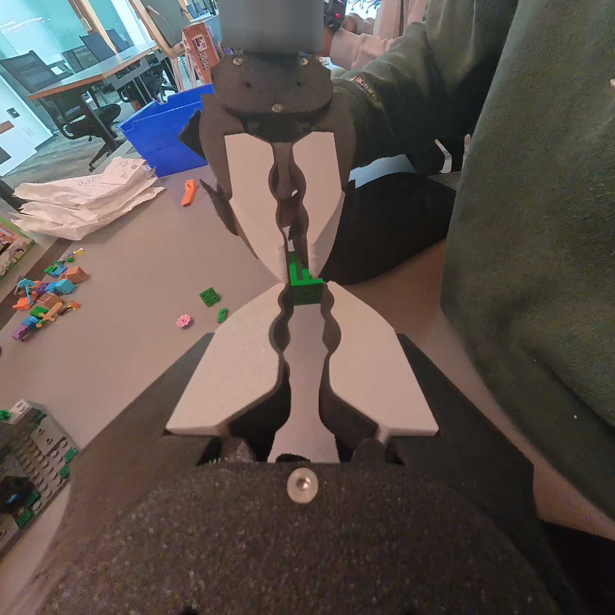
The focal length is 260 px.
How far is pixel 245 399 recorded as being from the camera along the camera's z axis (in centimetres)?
6.9

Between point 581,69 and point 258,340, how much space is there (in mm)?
190

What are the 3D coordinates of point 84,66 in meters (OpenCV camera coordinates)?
(-3.488, -3.759, 4.029)

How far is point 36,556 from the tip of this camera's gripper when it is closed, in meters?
0.251

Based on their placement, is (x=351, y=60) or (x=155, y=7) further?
(x=155, y=7)

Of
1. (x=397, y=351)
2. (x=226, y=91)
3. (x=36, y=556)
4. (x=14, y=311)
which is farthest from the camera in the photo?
(x=14, y=311)

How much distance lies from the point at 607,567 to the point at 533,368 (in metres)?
0.084

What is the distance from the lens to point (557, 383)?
14.1 centimetres

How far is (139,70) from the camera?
8.940 feet

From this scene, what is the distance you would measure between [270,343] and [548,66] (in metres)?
0.197

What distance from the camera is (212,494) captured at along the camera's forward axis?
0.047m

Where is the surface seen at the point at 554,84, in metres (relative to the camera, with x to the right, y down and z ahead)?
(0.124, -0.112, 0.129)

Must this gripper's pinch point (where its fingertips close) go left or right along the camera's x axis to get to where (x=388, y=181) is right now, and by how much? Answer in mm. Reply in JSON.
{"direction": "right", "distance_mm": 101}

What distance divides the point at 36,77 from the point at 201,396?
4267 mm

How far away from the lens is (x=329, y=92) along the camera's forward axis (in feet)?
0.516

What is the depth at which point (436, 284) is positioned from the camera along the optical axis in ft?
0.771

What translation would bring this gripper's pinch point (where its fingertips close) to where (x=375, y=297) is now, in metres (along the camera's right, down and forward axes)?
(0.065, 0.000, 0.097)

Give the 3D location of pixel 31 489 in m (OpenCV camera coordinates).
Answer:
(-0.207, 0.137, 0.193)

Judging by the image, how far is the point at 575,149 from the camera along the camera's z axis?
121mm

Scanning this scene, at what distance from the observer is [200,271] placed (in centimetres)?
32.1

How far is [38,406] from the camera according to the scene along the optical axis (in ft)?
0.784

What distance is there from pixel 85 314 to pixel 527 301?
431 mm

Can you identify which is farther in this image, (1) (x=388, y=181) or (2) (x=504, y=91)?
(1) (x=388, y=181)

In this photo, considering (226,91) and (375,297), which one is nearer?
(226,91)

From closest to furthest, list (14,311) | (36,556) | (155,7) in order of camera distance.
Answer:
(36,556)
(14,311)
(155,7)

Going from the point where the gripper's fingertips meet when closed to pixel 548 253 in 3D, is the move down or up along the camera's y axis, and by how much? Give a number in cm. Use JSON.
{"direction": "up", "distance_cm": 1.9}
